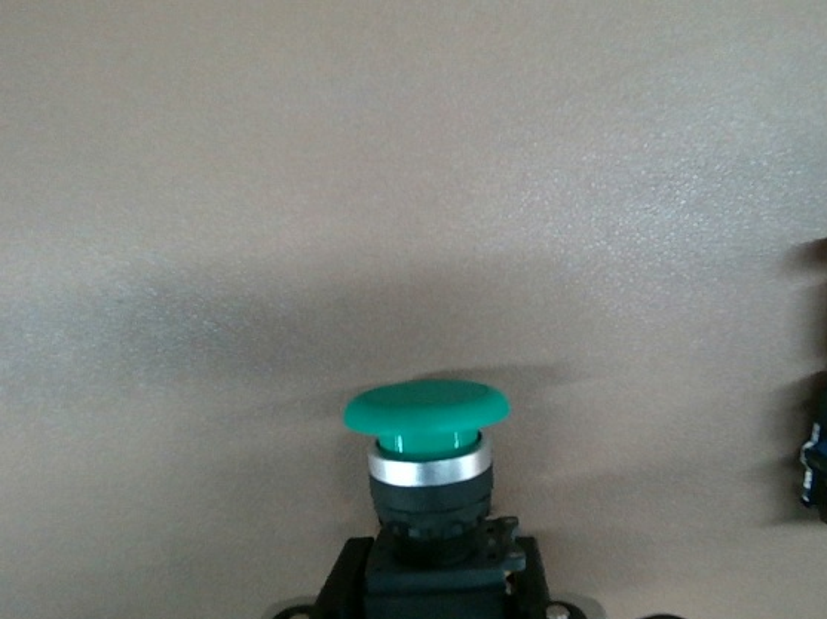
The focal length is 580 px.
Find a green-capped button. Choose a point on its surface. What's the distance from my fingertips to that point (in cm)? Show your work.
Where the fingertips would meet: pixel (440, 567), depth ≈ 16.4 cm
Green-capped button: pixel (431, 419), depth ≈ 12.5 cm
Ahead = object depth - fingertip depth = 12.5 - 16.4 = -3.9 cm
Right of the fingertips ≈ 0.1 cm
Down from the fingertips ≈ -4.7 cm
Distance = √(ahead² + right² + down²) = √((-3.9)² + 0.1² + (-4.7)²) = 6.1 cm
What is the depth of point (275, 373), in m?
0.157
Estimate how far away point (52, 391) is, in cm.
15.8
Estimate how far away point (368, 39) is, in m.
0.144
